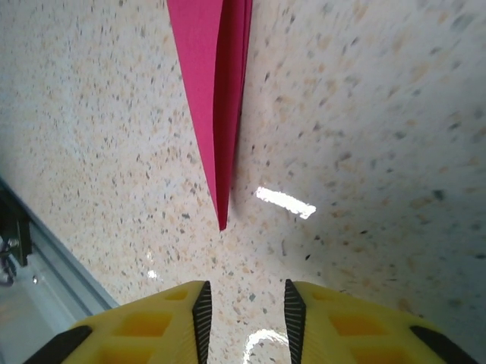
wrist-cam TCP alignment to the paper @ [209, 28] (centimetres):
left: 1, then up: 8
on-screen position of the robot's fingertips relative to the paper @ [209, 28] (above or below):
below
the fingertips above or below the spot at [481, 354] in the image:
above
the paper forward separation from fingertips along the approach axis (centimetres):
5
